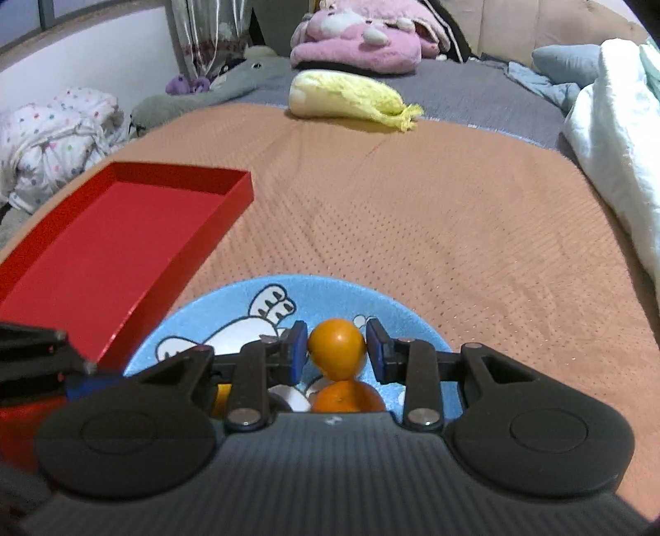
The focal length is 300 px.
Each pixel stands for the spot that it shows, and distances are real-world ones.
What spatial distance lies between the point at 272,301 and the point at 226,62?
1.491m

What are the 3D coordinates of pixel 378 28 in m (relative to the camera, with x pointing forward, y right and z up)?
(0.651, 0.115, 0.606)

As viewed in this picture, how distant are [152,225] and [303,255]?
17.0 centimetres

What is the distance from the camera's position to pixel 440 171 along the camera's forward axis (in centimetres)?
32.5

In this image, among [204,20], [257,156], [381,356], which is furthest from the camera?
[204,20]

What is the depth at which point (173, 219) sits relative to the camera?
0.283m

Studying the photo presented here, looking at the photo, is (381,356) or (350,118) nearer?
(381,356)

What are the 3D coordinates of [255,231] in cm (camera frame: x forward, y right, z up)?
(26.9, -7.1, 2.1)

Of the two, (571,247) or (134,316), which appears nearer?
(134,316)

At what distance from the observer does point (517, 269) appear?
0.224 meters

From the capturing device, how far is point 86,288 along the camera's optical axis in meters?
0.214

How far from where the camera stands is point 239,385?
7.0cm

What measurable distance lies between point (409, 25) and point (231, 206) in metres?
0.827

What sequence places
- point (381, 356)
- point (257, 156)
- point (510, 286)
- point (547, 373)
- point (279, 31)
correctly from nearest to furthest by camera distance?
point (381, 356), point (547, 373), point (510, 286), point (257, 156), point (279, 31)

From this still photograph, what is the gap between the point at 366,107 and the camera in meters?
0.396

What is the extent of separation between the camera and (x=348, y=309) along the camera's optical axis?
191 mm

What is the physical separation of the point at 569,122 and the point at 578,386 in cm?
48.9

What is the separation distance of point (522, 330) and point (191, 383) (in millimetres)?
209

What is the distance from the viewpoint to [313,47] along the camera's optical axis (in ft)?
2.312

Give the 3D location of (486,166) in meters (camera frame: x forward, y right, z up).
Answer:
(0.337, 0.187, 0.110)

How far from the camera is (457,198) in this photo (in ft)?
0.952

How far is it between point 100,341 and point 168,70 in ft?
5.191
